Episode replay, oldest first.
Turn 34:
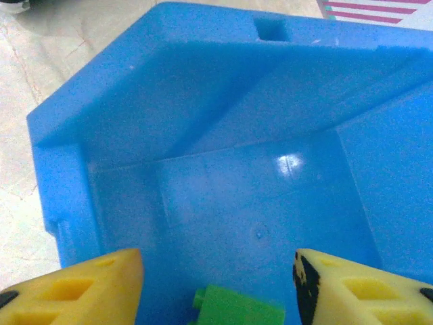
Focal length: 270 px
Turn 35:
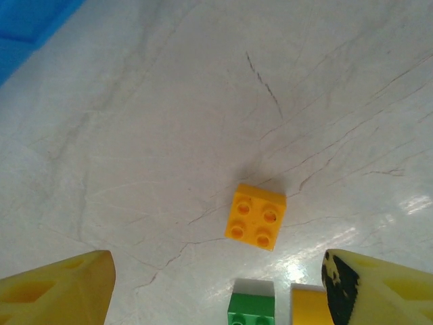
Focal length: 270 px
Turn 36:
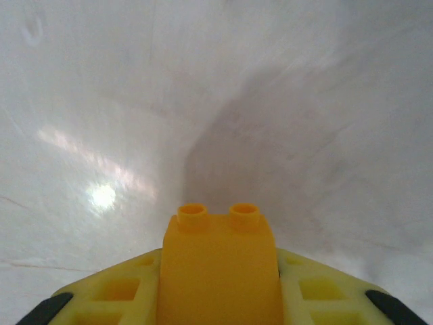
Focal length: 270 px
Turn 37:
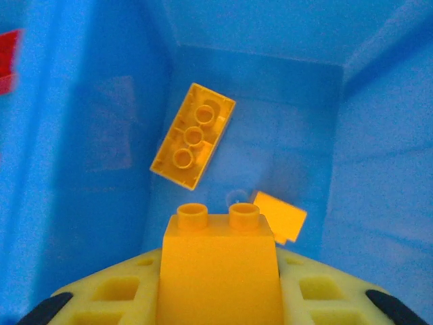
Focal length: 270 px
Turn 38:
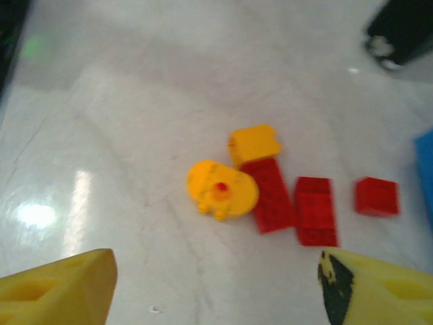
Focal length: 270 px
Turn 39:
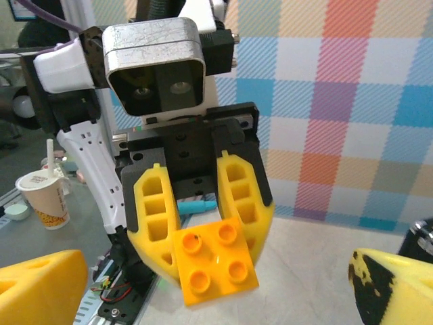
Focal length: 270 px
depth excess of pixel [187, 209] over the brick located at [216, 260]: 57.9 cm
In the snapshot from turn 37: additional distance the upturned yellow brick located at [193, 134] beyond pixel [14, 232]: 9.3 cm
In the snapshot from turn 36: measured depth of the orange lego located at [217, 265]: 6.9 cm
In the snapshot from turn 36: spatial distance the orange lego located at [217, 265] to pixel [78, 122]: 7.7 cm
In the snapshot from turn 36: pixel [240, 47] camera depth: 9.6 cm
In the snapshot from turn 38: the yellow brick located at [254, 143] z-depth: 24.5 cm
